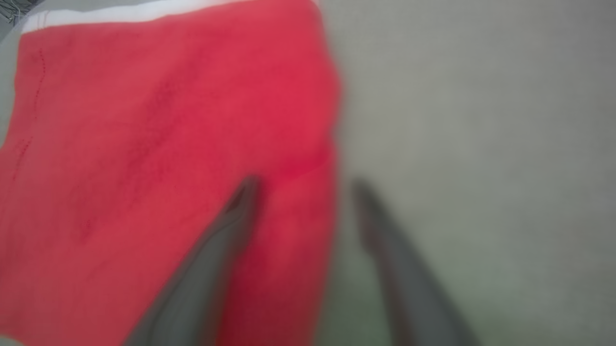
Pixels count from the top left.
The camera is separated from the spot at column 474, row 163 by 4 inches.
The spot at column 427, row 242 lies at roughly 4 inches from the camera.
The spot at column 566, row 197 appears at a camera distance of 3 inches.
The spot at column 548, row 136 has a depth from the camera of 4 inches.
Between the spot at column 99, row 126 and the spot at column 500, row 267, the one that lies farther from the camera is the spot at column 99, row 126.
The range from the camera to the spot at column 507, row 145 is 4 inches.
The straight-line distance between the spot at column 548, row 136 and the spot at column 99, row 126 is 8 inches.
